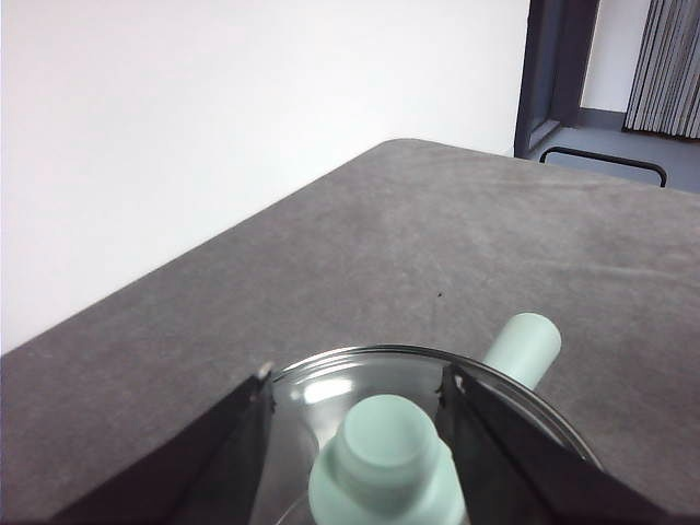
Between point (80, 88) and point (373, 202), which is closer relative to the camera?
point (80, 88)

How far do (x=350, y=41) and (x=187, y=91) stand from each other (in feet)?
0.933

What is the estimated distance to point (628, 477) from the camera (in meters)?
0.330

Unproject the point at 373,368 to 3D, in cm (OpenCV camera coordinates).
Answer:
(0.7, 5.0, 23.6)

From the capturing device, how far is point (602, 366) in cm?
41.2

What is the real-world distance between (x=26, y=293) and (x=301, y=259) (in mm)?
263

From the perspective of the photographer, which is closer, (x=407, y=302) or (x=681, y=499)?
(x=681, y=499)

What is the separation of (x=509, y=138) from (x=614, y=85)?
207.1cm

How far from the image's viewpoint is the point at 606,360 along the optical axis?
1.370 ft

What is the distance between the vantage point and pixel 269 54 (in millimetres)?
600

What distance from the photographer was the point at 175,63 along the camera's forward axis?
50.7 cm

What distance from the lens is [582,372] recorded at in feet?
1.339

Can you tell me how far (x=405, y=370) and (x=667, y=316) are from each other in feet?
1.127

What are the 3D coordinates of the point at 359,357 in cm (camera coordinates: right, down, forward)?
(0.0, 4.5, 23.8)

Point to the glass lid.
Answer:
(329,387)

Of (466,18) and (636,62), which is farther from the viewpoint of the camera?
(636,62)

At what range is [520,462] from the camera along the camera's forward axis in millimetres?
78

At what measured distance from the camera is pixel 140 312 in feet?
1.627
